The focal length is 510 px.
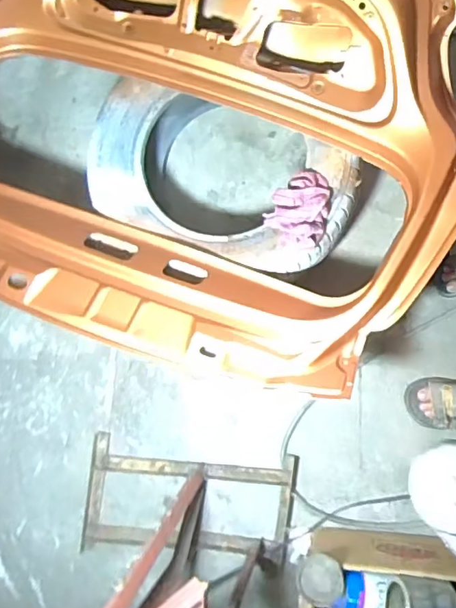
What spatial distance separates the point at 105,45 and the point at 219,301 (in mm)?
620

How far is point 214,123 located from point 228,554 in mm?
1026

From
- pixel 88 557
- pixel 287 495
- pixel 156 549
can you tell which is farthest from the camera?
pixel 88 557

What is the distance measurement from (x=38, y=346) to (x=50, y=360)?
4.6 cm

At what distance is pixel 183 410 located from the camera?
53.56 inches

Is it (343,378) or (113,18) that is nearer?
(343,378)

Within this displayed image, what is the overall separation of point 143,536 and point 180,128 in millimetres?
982

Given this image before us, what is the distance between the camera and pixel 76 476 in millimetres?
1375

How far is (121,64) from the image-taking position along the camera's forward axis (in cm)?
113.6

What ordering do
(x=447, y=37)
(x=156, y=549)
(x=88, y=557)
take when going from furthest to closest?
(x=88, y=557)
(x=156, y=549)
(x=447, y=37)

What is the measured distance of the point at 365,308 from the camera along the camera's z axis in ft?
3.164

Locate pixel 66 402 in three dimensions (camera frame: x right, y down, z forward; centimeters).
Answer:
(-36.5, 21.7, 138.6)

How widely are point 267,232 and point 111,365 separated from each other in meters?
0.532

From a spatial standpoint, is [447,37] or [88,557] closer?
[447,37]

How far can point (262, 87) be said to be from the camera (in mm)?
1048

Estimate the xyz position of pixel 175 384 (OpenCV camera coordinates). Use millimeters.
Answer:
(-113, 184, 1350)

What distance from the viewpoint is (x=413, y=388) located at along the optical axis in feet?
3.789

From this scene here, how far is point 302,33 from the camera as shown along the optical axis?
3.479 ft

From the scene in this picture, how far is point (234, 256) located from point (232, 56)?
0.429 meters

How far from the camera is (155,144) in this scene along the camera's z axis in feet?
4.466

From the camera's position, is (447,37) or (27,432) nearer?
(447,37)

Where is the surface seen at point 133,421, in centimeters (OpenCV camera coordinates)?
(-20.7, 26.5, 135.0)

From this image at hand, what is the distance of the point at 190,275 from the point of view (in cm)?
108.8
